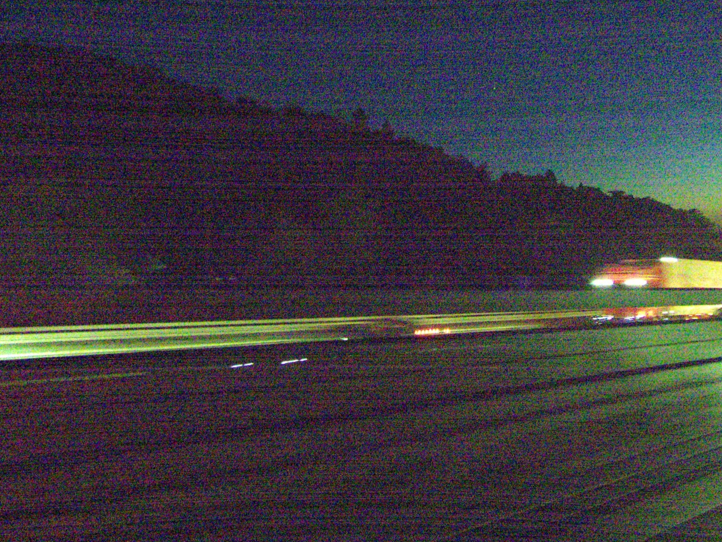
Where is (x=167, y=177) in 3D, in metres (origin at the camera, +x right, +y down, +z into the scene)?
(-31.63, -14.57, 78.71)

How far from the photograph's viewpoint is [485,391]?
10.8 ft

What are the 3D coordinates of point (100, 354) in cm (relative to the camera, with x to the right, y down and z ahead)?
(-116, 36, 213)

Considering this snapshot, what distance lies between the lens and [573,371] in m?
3.72

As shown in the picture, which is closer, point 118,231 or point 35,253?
point 35,253

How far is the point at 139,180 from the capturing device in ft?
254

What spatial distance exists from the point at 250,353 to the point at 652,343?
12.1ft

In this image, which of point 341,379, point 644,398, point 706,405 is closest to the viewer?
point 341,379

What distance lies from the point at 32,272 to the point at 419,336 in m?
42.0

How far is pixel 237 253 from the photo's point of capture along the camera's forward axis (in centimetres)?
7303

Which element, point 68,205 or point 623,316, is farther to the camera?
point 68,205

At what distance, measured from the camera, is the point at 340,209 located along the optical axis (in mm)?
57921

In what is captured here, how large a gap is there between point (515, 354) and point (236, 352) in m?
1.97

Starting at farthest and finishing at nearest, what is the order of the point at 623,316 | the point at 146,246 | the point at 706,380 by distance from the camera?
the point at 146,246, the point at 706,380, the point at 623,316

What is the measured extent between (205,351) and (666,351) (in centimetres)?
417

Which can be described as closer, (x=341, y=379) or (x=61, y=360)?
(x=61, y=360)

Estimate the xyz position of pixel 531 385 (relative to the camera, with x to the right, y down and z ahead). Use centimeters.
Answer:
(127, 82, 356)

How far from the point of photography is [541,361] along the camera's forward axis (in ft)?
11.5

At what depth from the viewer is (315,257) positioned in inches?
2005

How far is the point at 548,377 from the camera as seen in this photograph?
359 cm

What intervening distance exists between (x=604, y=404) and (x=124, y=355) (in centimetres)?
359

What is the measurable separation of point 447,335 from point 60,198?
4055 centimetres

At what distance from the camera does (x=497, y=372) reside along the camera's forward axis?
3.31 meters
